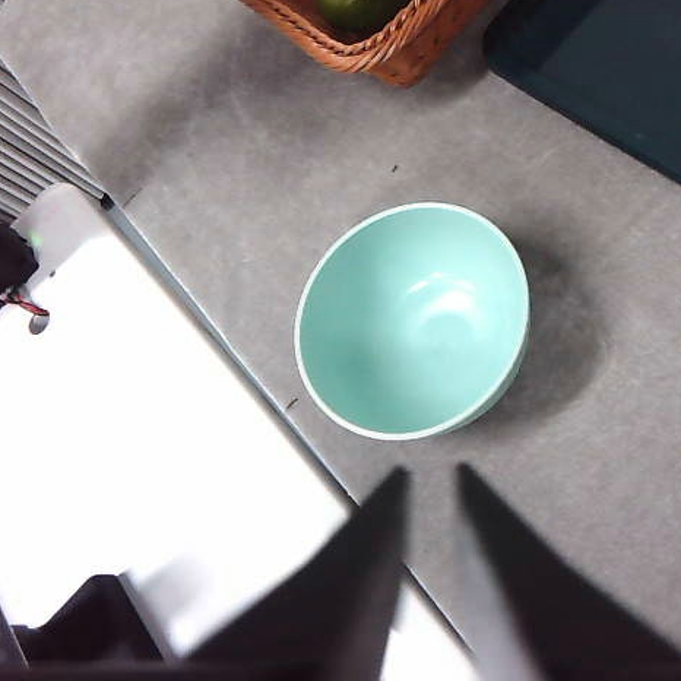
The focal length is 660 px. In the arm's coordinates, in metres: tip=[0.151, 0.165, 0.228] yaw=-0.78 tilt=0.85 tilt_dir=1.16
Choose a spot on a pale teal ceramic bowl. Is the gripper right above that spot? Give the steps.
Pale teal ceramic bowl: at (412, 316)
Going straight down, the gripper lands at: (600, 562)
Gap right in the image ~ -0.088 m
Gap up in the image ~ 0.131 m
Image right, in the arm's axes = (cos(yaw), sin(yaw)) = (cos(-0.78), sin(-0.78)) = (0.711, -0.703)
Image up, in the arm's axes = (-sin(yaw), cos(yaw)) = (0.703, 0.711)
Move = gap right * image right + gap up * image up = -0.088 * (0.711, -0.703) + 0.131 * (0.703, 0.711) = (0.030, 0.155) m
Goal = tip + move = (0.151, 0.165) + (0.030, 0.155) = (0.181, 0.320) m
Distance to move = sqrt(0.030**2 + 0.155**2) = 0.158 m
Lined up (within 0.02 m)? 0.158 >= 0.02, so no
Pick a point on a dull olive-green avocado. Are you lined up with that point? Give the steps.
Dull olive-green avocado: at (354, 5)
Going straight down, the gripper lands at: (600, 562)
Gap right in the image ~ -0.118 m
Gap up in the image ~ 0.344 m
Image right, in the arm's axes = (cos(yaw), sin(yaw)) = (cos(-0.78), sin(-0.78)) = (0.711, -0.703)
Image up, in the arm's axes = (-sin(yaw), cos(yaw)) = (0.703, 0.711)
Move = gap right * image right + gap up * image up = -0.118 * (0.711, -0.703) + 0.344 * (0.703, 0.711) = (0.158, 0.328) m
Goal = tip + move = (0.151, 0.165) + (0.158, 0.328) = (0.309, 0.493) m
Distance to move = sqrt(0.158**2 + 0.328**2) = 0.364 m
Lined up (within 0.02 m)? 0.364 >= 0.02, so no
